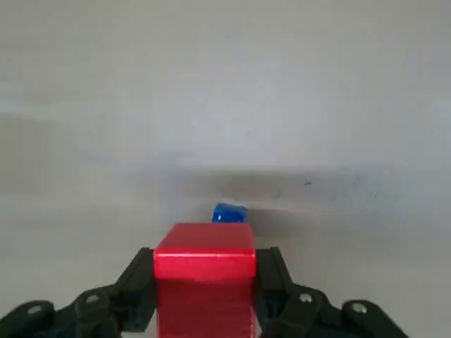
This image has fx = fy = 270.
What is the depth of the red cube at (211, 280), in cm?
12.1
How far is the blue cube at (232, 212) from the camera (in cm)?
28.6
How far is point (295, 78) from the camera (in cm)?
28.7
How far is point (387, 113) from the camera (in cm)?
28.4
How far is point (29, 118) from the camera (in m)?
0.308
